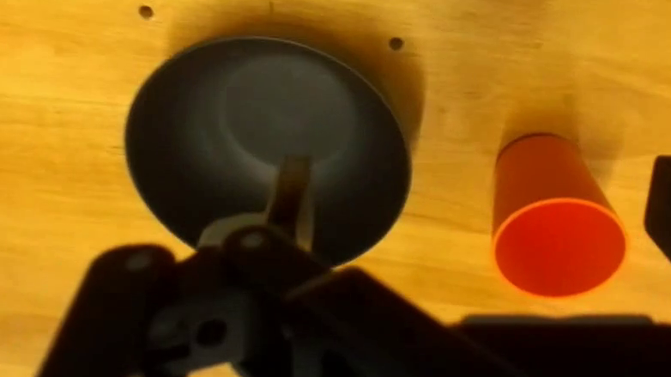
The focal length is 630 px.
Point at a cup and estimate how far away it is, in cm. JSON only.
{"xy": [559, 237], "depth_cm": 38.0}
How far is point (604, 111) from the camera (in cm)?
41.0
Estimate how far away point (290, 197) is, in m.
0.133
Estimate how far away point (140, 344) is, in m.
0.089
